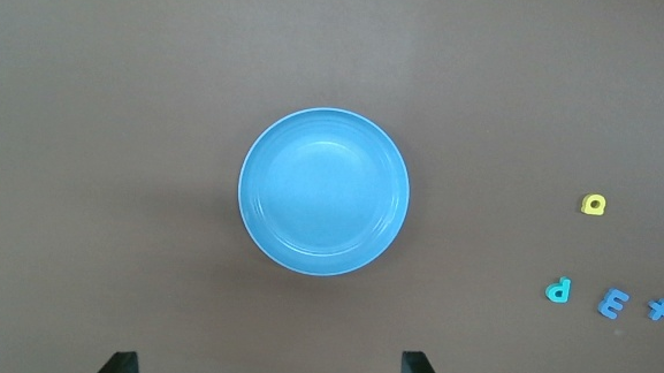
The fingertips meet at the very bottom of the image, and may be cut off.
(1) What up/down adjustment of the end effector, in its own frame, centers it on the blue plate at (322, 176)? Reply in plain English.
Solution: It's 49 mm up.
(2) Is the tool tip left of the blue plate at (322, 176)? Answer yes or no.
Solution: Yes
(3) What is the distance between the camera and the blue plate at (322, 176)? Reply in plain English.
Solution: Roughly 529 mm from the viewpoint.
